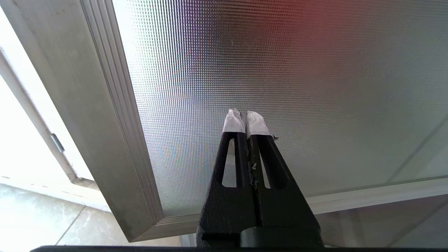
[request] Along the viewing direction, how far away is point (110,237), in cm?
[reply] roughly 107.2 cm
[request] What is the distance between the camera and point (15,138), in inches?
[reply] roughly 36.6 in
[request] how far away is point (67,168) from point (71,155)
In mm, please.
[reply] roughly 105 mm
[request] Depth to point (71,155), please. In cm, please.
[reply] roughly 97.1 cm
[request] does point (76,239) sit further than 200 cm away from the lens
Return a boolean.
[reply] false
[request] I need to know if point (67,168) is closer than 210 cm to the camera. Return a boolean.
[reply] true
